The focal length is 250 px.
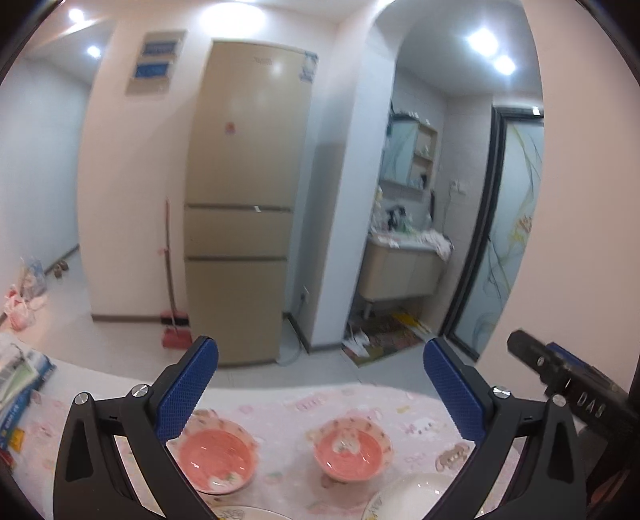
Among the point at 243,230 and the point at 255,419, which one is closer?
the point at 255,419

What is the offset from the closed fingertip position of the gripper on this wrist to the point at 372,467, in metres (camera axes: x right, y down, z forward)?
(0.082, 0.270, 0.145)

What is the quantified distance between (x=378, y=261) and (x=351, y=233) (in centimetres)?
29.0

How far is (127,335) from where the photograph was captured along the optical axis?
129.8cm

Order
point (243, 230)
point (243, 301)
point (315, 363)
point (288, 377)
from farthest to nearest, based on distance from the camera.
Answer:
point (315, 363)
point (288, 377)
point (243, 301)
point (243, 230)

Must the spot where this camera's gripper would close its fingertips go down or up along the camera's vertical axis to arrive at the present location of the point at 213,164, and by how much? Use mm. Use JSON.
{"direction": "up", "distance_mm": 475}

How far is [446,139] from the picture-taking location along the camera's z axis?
185.7cm

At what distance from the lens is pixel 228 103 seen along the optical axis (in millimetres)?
831

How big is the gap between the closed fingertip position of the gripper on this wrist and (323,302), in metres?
1.390

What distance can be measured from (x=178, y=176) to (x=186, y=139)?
0.232 m

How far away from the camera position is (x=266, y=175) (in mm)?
1024

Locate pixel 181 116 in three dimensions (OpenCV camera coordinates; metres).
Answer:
(-0.835, -0.914, 1.114)

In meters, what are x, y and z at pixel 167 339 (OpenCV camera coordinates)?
(-0.984, 0.472, 1.336)

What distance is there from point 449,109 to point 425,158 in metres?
0.653

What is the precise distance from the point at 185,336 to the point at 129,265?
617mm

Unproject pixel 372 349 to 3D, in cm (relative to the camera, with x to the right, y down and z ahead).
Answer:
(40.6, 61.6, 174.9)

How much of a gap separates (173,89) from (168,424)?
67.46 inches

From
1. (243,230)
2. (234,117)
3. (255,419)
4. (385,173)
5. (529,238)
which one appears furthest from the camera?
(385,173)

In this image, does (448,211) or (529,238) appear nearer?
(529,238)

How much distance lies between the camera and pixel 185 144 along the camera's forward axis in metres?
1.197

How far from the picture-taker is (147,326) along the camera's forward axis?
1.458m

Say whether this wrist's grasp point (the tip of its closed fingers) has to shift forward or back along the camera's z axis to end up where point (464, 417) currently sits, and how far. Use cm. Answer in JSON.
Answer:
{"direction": "back", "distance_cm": 6.4}

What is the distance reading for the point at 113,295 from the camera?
130.2 centimetres

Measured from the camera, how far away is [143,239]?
128.3 cm

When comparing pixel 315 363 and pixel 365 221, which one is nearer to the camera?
pixel 365 221

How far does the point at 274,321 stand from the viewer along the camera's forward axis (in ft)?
4.359

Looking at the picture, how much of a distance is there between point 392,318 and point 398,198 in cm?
111.0
